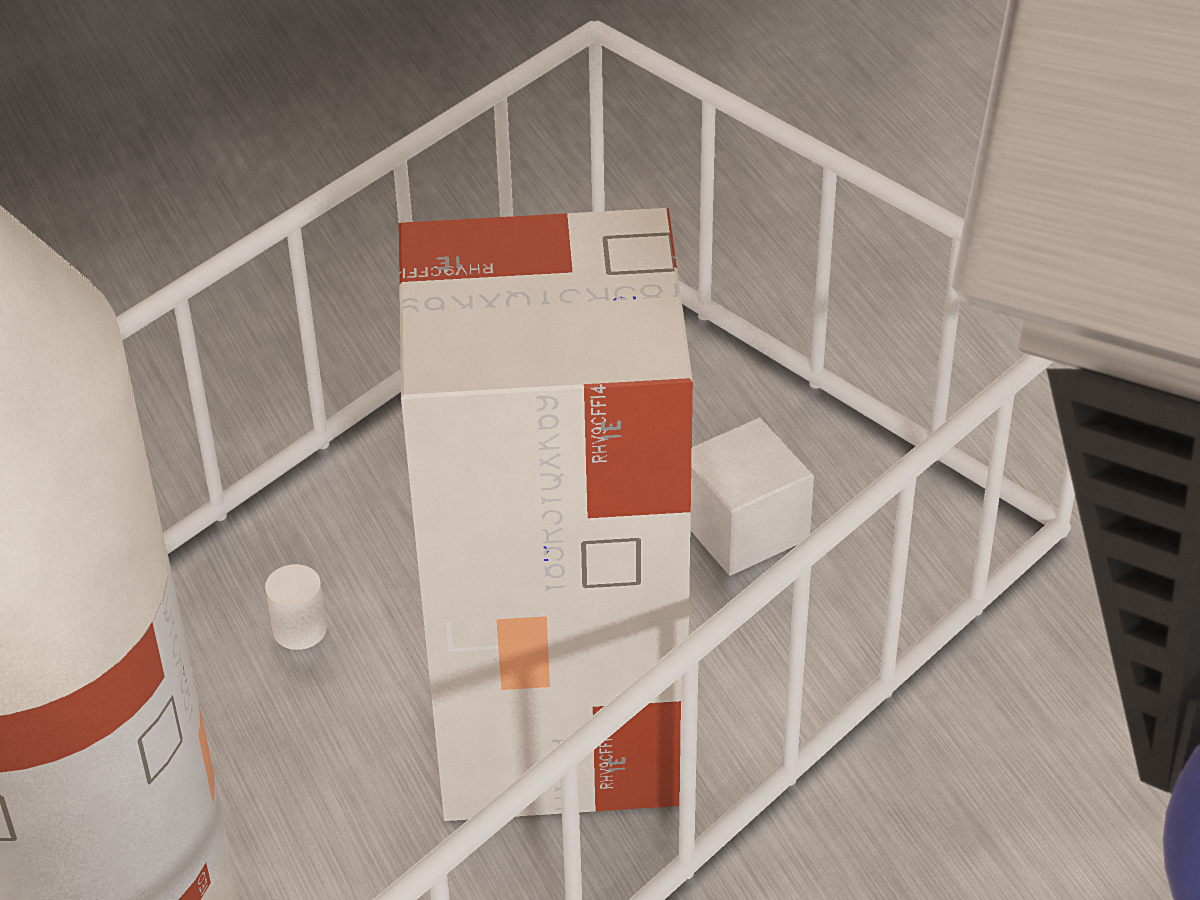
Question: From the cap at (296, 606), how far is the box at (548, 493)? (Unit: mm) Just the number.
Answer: 167

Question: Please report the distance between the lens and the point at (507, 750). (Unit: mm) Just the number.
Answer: 735

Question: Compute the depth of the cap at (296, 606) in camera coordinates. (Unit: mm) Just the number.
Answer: 794

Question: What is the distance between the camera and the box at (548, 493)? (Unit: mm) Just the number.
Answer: 656

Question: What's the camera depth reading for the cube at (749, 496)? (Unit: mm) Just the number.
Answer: 810

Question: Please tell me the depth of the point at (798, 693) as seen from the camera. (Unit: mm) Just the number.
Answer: 734

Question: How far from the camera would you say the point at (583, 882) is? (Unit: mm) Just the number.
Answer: 742

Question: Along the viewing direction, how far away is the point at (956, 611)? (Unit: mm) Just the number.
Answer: 806

